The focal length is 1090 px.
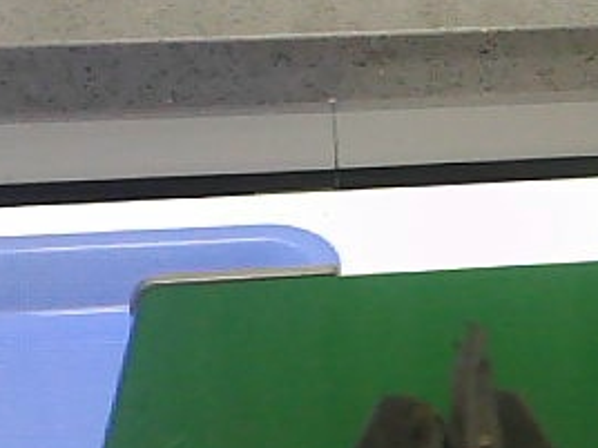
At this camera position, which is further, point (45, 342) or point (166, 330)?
point (45, 342)

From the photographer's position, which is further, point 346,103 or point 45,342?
point 346,103

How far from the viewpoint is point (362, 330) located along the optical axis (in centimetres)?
40.8

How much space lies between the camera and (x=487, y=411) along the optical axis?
10.2 cm

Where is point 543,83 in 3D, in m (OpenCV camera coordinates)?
(0.131, -0.076, 0.580)

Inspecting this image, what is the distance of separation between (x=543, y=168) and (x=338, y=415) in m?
0.29

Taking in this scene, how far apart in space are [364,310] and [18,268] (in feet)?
0.63

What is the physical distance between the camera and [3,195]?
25.01 inches

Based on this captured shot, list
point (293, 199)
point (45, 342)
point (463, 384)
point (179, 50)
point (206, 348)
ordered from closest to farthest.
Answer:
point (463, 384), point (206, 348), point (45, 342), point (179, 50), point (293, 199)

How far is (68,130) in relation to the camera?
1.999ft

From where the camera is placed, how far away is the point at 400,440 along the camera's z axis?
0.10 metres

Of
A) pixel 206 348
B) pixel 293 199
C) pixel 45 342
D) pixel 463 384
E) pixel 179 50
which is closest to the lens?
pixel 463 384

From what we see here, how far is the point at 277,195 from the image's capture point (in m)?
0.62

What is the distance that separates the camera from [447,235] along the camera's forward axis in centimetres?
57.4

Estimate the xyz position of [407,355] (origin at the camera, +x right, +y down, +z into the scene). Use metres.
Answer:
(0.039, 0.048, 0.394)

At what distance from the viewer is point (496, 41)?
565mm

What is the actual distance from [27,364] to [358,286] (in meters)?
0.17

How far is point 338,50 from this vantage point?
0.57 m

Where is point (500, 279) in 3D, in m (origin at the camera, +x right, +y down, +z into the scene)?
(0.079, 0.022, 0.426)

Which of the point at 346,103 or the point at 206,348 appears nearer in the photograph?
the point at 206,348

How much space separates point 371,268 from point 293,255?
53 mm

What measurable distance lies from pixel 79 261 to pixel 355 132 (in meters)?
0.17

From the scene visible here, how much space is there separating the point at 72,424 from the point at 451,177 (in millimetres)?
259
